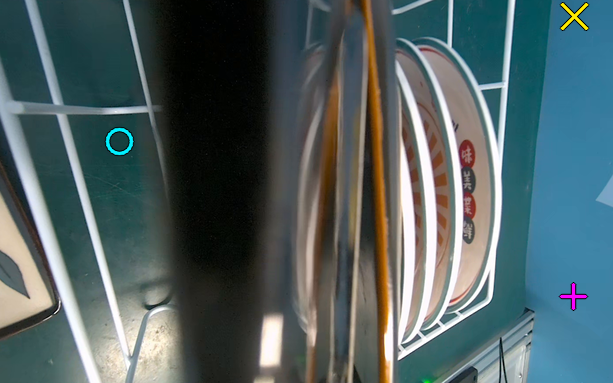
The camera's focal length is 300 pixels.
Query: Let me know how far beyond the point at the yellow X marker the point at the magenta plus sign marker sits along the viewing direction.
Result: 0.079 m.
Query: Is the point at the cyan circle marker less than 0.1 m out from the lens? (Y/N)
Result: N.
